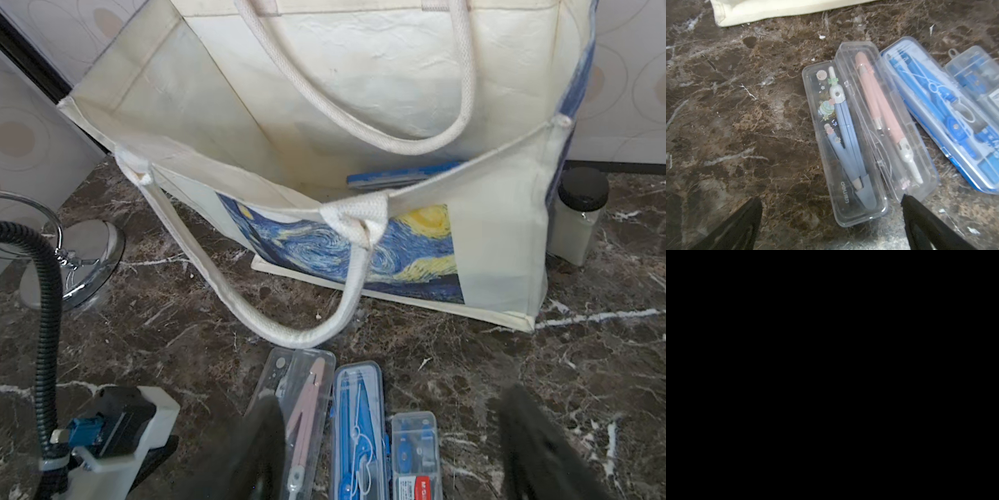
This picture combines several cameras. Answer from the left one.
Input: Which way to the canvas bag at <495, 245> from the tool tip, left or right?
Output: Right.
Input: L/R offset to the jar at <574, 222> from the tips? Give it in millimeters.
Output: 179 millimeters right.
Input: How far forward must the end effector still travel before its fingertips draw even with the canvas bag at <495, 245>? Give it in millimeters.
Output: 165 millimeters.
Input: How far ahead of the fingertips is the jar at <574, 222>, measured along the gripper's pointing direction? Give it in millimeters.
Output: 259 millimeters.
